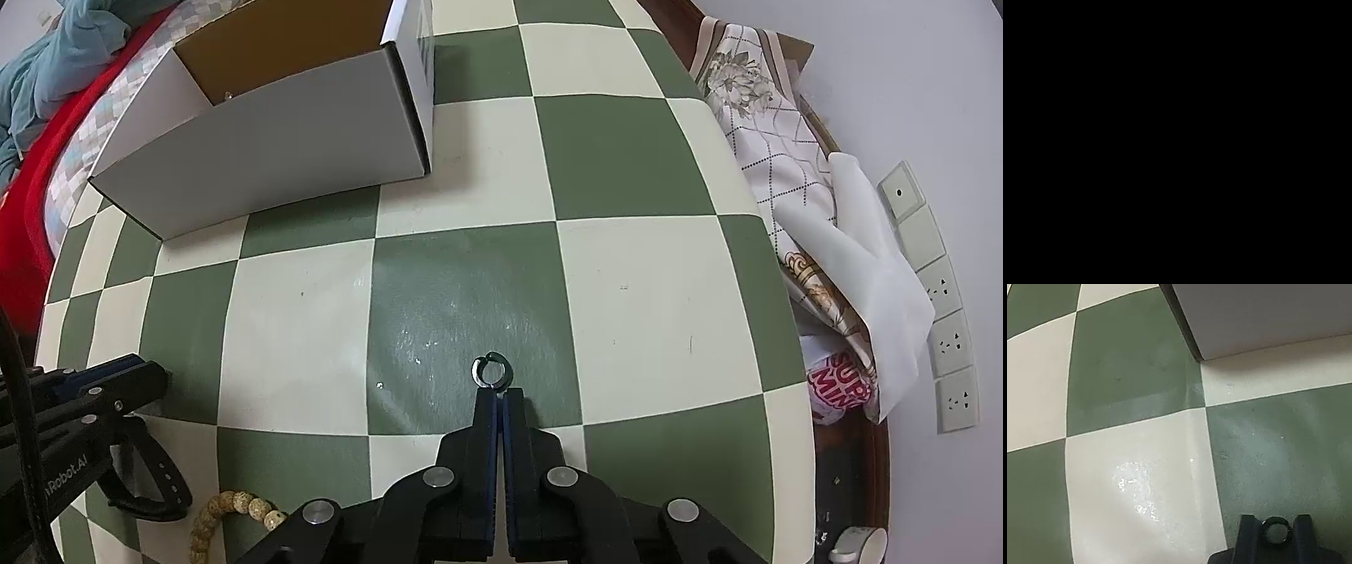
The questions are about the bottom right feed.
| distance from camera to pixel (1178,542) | 13.3 centimeters |
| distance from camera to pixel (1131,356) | 16.7 centimeters |
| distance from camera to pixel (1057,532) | 15.1 centimeters |
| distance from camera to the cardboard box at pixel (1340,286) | 10.5 centimeters |
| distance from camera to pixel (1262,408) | 13.9 centimeters |
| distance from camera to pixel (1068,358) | 18.0 centimeters |
